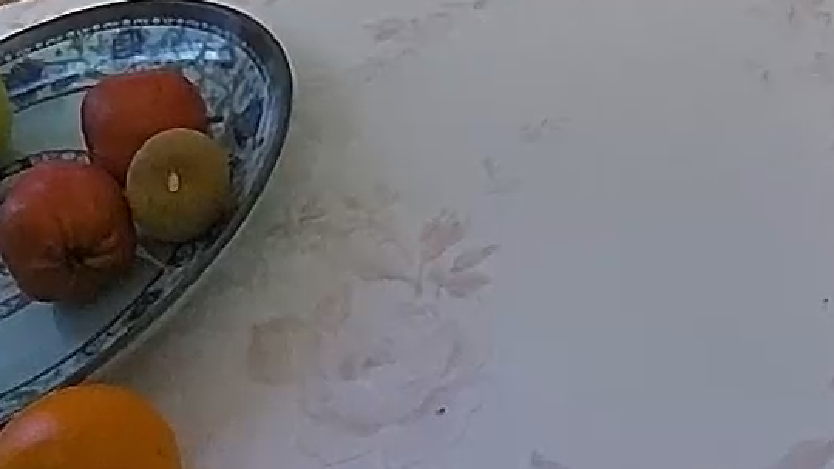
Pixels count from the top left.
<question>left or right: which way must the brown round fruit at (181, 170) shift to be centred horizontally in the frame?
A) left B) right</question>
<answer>B) right</answer>
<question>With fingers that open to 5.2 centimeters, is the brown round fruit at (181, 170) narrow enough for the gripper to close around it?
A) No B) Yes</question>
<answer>B) Yes</answer>
